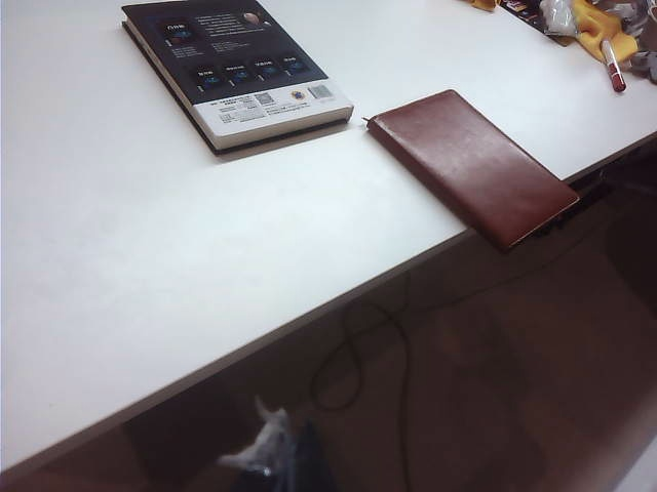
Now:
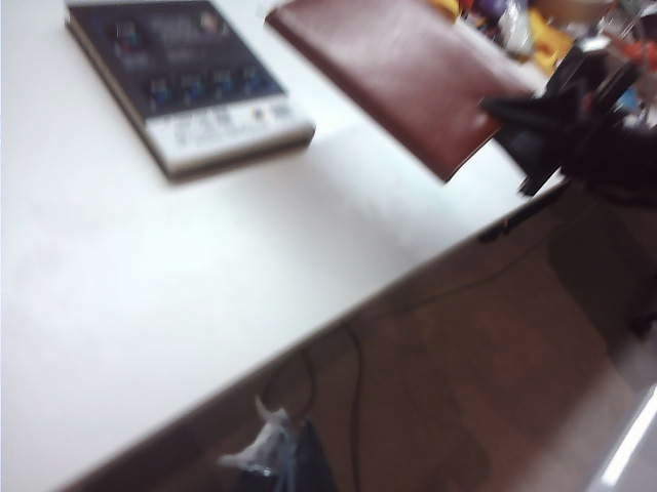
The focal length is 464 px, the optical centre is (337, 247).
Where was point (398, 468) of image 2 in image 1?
[450, 462]
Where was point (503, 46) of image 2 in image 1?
[544, 30]
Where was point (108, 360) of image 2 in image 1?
[163, 312]
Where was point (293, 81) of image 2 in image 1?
[331, 66]
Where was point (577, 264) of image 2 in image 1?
[638, 257]
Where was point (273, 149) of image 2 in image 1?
[313, 128]
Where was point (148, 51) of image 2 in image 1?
[196, 43]
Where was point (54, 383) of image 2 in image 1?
[116, 331]
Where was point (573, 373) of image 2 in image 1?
[636, 369]
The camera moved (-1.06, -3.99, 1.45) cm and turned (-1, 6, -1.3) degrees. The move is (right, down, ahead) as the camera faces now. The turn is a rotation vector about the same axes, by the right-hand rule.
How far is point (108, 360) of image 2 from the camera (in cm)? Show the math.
Match in image 1: (163, 312)
Lens distortion: small
Corrected for the turn = (163, 312) rotated by (1, -6, 1.3) degrees = (104, 302)
Disparity in y = 302 - 360 = -58 px
Pixels from centre = 302 - 247 = 55 px
Depth = (focal length × move down - pixels from centre × move ahead) / disparity = (464 × (-3.99) - 55 × 1.45) / (-58) = (-1851.36 - 79.75) / (-58) = -1931.11 / (-58) = 33.3 cm
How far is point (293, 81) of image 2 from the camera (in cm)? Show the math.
Match in image 1: (331, 66)
Lens distortion: small
Corrected for the turn = (331, 66) rotated by (1, -6, 1.3) degrees = (286, 55)
Disparity in y = 55 - 81 = -26 px
Pixels from centre = 55 - 247 = -192 px
Depth = (focal length × move down - pixels from centre × move ahead) / disparity = (464 × (-3.99) - (-192) × 1.45) / (-26) = (-1851.36 - (-278.4)) / (-26) = -1572.96 / (-26) = 60.5 cm
